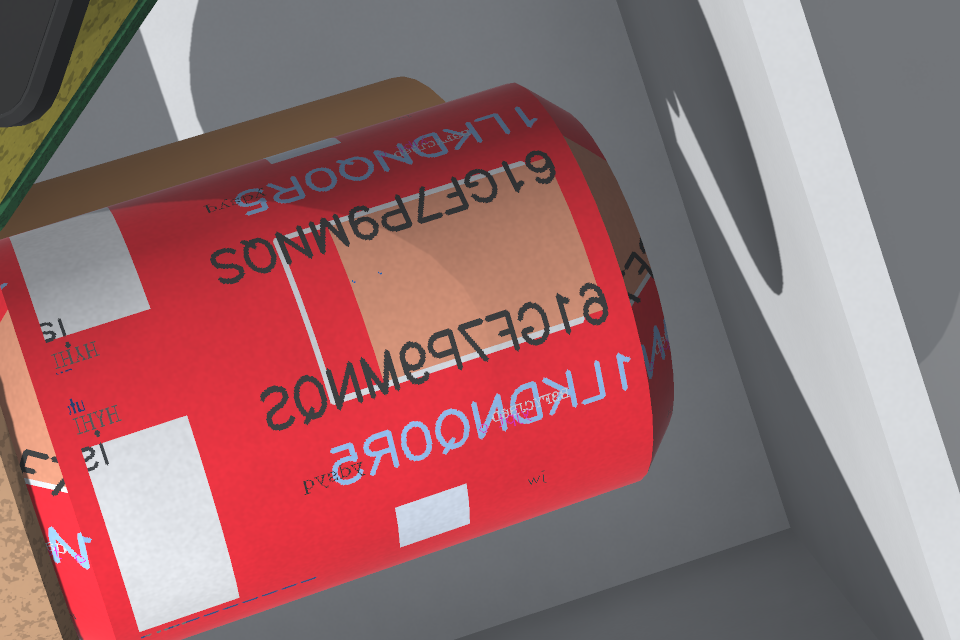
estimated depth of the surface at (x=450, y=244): 33 centimeters
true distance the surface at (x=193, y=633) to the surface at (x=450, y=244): 7 centimeters
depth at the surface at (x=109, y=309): 32 centimeters
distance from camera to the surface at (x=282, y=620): 53 centimeters
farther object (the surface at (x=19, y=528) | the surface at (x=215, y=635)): The surface at (x=215, y=635)
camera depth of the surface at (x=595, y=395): 33 centimeters
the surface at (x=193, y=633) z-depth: 34 centimeters
